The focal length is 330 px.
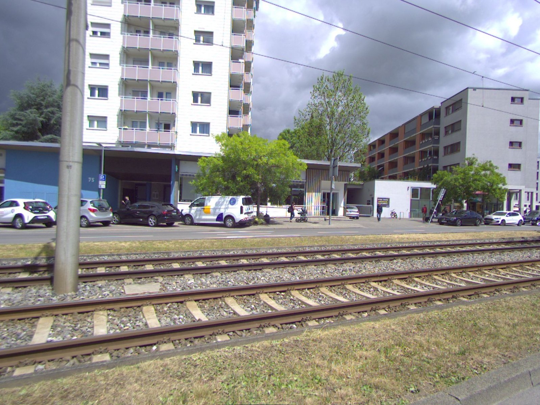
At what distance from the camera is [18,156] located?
26.4 metres

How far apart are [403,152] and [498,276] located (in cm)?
5561

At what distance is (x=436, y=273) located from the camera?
8.05 metres

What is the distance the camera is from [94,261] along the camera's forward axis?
26.3 feet

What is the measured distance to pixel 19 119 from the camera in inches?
1823

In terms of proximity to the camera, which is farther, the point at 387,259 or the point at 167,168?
the point at 167,168

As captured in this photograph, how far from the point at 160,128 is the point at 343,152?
2496 centimetres

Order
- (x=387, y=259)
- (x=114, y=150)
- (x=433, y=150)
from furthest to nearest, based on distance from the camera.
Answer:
(x=433, y=150) → (x=114, y=150) → (x=387, y=259)

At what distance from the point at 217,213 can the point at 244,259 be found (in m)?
12.0

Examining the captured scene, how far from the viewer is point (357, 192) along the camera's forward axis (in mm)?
53718

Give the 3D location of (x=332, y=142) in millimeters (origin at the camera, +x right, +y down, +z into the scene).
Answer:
(9124, -8306, 48545)

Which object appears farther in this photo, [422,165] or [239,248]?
[422,165]

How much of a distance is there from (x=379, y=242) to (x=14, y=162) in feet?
94.0

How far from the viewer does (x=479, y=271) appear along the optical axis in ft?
28.2

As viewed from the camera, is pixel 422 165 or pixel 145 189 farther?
pixel 422 165

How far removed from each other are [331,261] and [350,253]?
2.04 m

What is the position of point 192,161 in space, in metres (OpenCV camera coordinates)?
(-6.61, -3.35, 28.15)

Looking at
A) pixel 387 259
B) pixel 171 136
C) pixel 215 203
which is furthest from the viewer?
pixel 171 136

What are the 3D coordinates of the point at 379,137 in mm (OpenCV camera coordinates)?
(24333, -13825, 74480)

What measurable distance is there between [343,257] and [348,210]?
90.1 ft

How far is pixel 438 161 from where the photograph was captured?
5017 centimetres

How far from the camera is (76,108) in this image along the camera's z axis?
18.0 ft

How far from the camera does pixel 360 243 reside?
12783 mm
